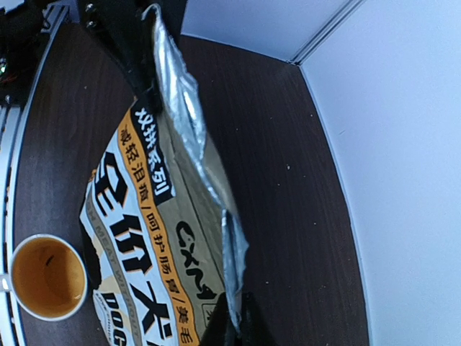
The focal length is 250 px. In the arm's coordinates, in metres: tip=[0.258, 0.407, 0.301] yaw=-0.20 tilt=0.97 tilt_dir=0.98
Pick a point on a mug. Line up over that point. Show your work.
Mug: at (45, 279)
Spot straight below the gripper: (145, 284)
Offset right in the image ~ -0.149 m
Offset up in the image ~ -0.014 m (measured in the arm's xy plane; from this camera angle, the point appears above the landing spot)
Image right, in the arm's axes = (cos(yaw), sin(yaw)) = (cos(-0.20), sin(-0.20)) = (0.980, -0.199)
Image up, in the arm's axes = (-sin(yaw), cos(yaw)) = (0.199, 0.980)
Move = offset right * image right + offset up * image up = -0.149 * (0.980, -0.199) + (-0.014) * (0.199, 0.980) = (-0.149, 0.016) m
New position = tip + move = (0.258, 0.407) + (-0.149, 0.016) = (0.109, 0.423) m
Distance to move = sqrt((-0.149)**2 + 0.016**2) = 0.150 m
Lined up before the move (within 0.02 m)? 0.150 >= 0.02, so no
